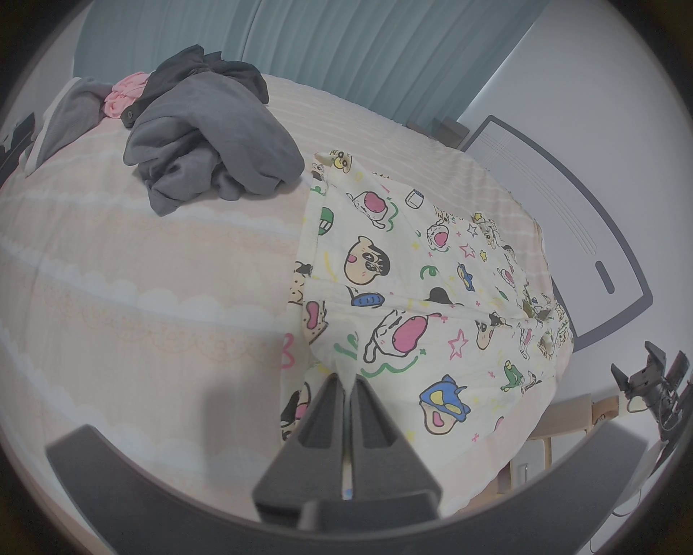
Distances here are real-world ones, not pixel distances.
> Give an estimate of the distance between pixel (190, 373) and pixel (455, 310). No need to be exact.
about 18 centimeters
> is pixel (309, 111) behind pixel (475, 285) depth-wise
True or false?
true
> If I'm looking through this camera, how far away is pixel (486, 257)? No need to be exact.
about 30 centimeters
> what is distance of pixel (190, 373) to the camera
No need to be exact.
about 7 centimeters
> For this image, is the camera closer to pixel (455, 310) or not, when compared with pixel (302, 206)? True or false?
true
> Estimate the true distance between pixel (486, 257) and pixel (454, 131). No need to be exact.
about 148 centimeters
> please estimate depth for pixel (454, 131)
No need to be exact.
about 110 centimeters
